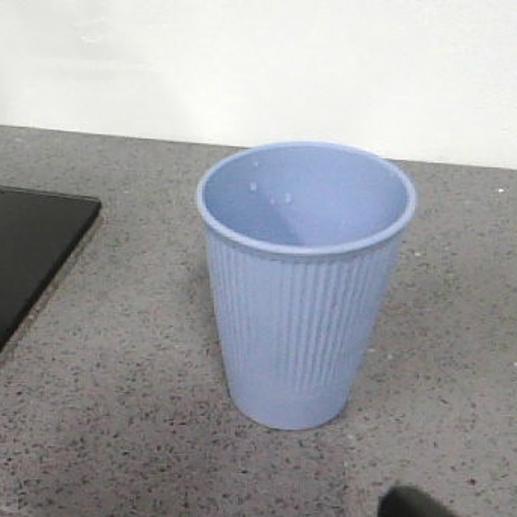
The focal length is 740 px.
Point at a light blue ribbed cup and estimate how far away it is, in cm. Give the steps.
Location: (308, 219)
Opposite edges: (235, 403), (325, 144)
Apparent size = sqrt((325 - 235)^2 + (403 - 144)^2) = 274 px
Physical size ≈ 11.8 cm
Depth = focal length * physical size / apparent size = 740 * 11.8 / 274 = 31.9 cm
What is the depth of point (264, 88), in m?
0.502
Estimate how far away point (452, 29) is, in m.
0.443
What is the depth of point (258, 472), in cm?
31.3
